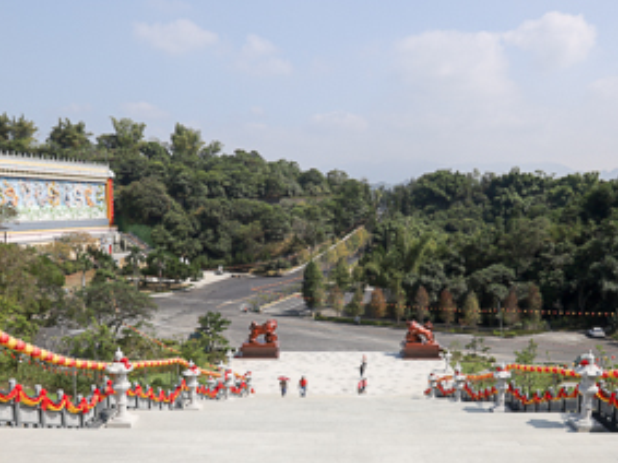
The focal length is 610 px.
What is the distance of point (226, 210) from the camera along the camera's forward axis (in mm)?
57101

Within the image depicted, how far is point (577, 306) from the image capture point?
35.6m

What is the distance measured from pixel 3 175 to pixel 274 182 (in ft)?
124

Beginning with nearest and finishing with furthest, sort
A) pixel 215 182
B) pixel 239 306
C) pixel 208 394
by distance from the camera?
pixel 208 394 → pixel 239 306 → pixel 215 182

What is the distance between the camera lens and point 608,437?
24.6 feet

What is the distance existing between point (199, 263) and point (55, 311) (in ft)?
87.5

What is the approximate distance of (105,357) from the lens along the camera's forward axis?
20299 mm

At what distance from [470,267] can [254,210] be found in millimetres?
25252

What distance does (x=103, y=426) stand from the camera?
8.88 m

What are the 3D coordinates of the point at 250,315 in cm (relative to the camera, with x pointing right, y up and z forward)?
(-364, -530, 3795)

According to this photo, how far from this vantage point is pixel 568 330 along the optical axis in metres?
33.3

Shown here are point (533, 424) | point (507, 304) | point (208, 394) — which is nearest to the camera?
point (533, 424)

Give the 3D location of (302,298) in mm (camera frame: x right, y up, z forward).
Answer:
(-421, -4674, 42082)

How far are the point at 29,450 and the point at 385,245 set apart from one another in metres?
45.2

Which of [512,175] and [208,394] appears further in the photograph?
[512,175]

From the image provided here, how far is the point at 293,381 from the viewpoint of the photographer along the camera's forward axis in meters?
23.0

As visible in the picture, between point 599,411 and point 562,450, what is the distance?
304 centimetres

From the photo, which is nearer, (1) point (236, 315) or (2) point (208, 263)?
(1) point (236, 315)

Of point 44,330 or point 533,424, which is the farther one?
point 44,330

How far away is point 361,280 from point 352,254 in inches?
857

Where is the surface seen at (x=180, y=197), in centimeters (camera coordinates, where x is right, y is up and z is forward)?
(-1262, 313, 6157)

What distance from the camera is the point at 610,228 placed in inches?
1425

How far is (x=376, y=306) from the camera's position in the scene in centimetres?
3712
